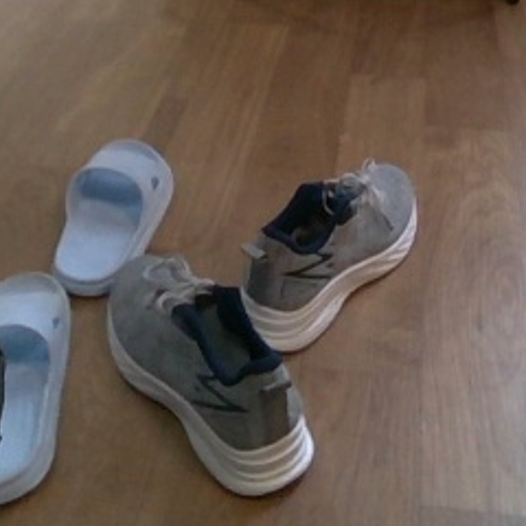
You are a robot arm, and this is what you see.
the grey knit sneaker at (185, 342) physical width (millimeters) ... 96
